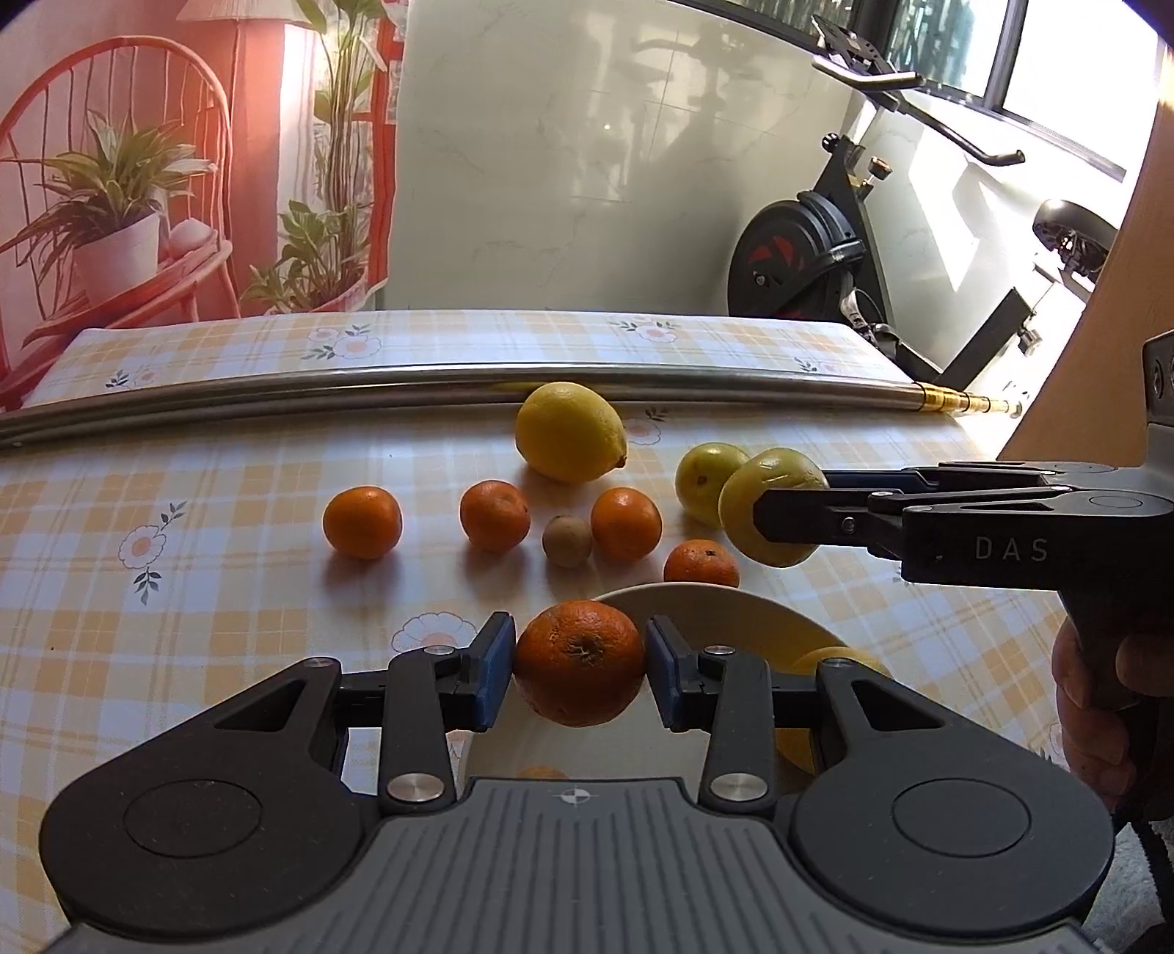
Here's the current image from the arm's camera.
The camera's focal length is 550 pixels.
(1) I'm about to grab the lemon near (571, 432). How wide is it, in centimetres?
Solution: approx. 5.7 cm
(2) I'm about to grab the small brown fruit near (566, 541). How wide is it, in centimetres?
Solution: approx. 2.4 cm
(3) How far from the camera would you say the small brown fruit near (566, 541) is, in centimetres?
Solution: approx. 26.3 cm
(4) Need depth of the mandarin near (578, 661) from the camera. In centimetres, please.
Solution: approx. 13.8 cm
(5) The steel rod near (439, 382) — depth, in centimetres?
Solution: approx. 33.7 cm
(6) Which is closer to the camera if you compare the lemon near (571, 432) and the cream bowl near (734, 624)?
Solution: the cream bowl
